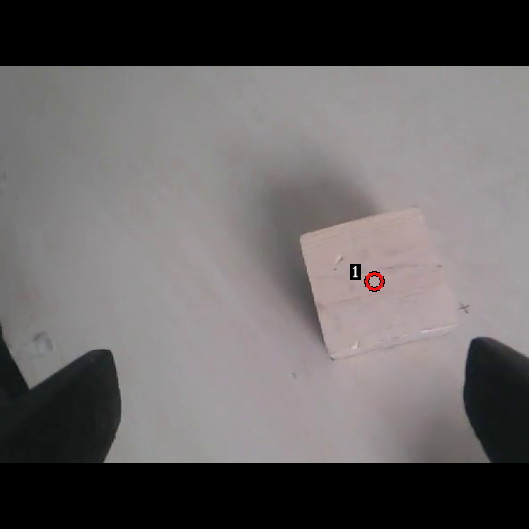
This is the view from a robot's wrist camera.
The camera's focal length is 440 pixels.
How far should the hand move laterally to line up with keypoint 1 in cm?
5.7 centimeters to the right.
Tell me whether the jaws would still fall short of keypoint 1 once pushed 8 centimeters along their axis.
Yep.
